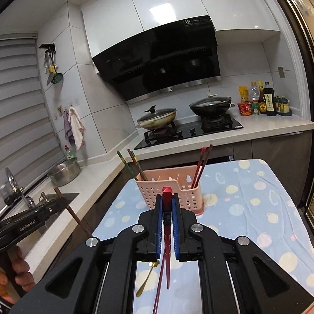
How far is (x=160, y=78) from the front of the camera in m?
1.143

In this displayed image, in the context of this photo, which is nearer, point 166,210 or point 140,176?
point 166,210

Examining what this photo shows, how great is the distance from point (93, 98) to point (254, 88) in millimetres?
1299

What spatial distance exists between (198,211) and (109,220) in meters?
0.338

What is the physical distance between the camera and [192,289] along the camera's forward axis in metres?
0.219

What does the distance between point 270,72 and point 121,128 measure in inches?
58.75

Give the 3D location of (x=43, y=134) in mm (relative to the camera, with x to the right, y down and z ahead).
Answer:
(-929, -189, 954)

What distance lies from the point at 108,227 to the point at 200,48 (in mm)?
1138

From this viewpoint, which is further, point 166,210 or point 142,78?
point 142,78

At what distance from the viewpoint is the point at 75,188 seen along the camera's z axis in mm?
763

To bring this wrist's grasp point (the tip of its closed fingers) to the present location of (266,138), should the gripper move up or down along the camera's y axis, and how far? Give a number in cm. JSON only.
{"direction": "up", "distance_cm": 15.6}

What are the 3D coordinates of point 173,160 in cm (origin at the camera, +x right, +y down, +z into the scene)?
(10.3, 2.3, 91.5)

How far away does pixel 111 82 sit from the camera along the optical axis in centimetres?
117.7

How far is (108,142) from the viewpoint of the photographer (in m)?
1.057

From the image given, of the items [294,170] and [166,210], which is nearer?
[166,210]

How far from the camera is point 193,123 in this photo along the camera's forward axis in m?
1.229

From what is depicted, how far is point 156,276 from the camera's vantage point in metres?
0.273

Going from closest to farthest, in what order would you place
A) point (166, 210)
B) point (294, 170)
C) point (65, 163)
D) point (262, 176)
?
point (166, 210)
point (262, 176)
point (294, 170)
point (65, 163)

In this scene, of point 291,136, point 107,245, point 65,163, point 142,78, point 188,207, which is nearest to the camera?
point 107,245

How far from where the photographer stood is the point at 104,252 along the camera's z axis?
0.064 m

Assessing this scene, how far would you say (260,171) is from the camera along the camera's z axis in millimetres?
493

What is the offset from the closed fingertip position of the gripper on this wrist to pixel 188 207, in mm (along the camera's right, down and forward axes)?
(84, 111, 297)

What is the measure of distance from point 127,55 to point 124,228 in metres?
1.058

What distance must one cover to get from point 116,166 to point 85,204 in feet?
1.102

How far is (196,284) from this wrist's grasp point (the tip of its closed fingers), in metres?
0.264

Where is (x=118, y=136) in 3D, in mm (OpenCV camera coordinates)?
(-320, -172, 1198)

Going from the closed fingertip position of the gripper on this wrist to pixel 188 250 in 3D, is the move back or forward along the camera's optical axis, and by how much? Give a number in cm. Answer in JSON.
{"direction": "back", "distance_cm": 6.4}
